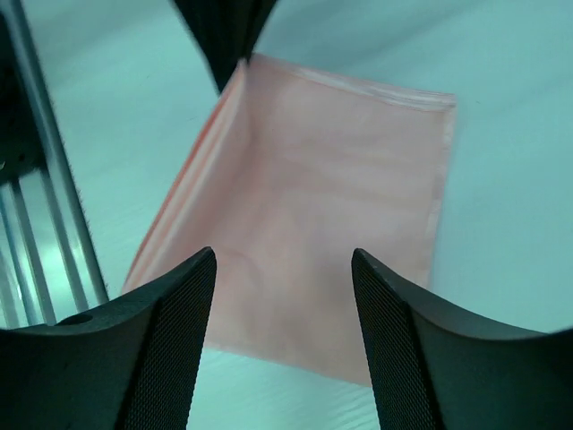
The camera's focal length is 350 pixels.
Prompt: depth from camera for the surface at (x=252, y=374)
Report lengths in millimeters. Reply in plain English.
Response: From where the picture was taken, the surface at (x=252, y=374) is about 269 mm away.

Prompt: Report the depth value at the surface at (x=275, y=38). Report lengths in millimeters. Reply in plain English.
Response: Along the camera's viewing axis, the surface at (x=275, y=38) is 336 mm out.

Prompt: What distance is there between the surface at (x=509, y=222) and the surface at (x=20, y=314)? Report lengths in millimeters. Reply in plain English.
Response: A straight line from the surface at (x=509, y=222) to the surface at (x=20, y=314) would be 412 mm long.

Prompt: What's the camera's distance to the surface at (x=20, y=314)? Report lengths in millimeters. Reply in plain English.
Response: The z-distance from the camera to the surface at (x=20, y=314) is 296 mm.

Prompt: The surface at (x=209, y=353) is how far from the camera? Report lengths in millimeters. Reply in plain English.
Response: The depth of the surface at (x=209, y=353) is 276 mm.

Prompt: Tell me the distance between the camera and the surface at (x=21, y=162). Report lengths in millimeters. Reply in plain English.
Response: Seen from the camera, the surface at (x=21, y=162) lies at a depth of 324 mm.

